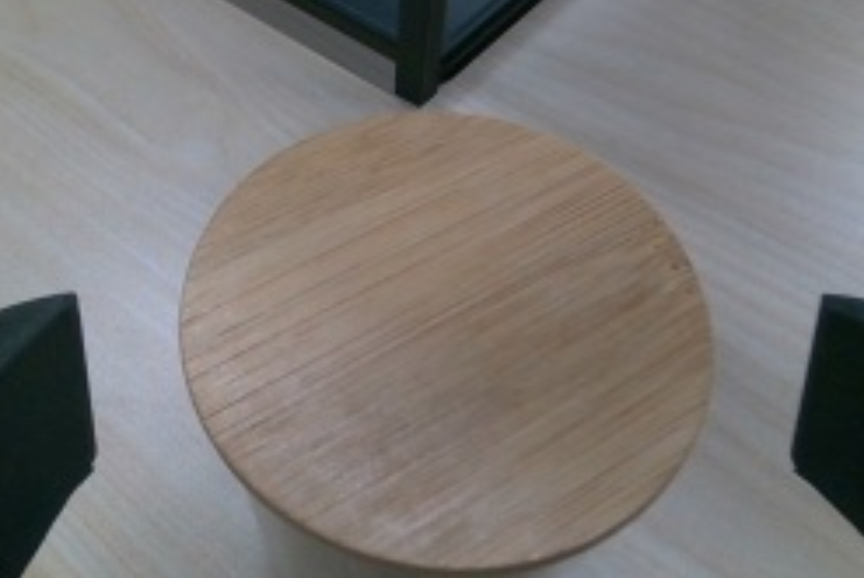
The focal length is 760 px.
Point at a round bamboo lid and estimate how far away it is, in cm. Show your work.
Position in the image: (445, 331)
Edge pixels: (180, 341), (708, 341)
Apparent size = 708 - 180 = 528 px
Real size ≈ 6.5 cm
Depth = focal length · real size / apparent size = 760 · 6.5 / 528 = 9.4 cm
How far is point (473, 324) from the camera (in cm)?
9.5
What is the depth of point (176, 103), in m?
0.237
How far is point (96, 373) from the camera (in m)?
0.184
